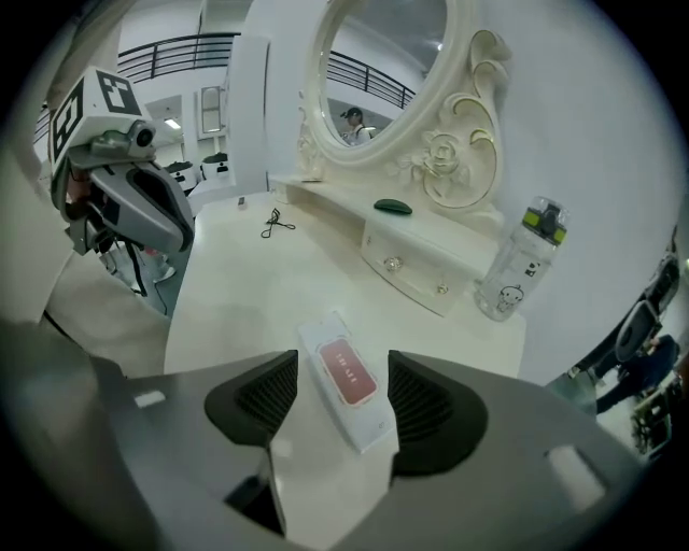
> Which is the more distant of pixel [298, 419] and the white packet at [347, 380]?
the white packet at [347, 380]
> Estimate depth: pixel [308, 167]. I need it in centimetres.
52.9 cm
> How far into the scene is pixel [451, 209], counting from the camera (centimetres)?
22.0 cm
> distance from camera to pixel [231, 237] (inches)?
12.6 in
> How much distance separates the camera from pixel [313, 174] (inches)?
16.5 in
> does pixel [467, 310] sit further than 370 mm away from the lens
no
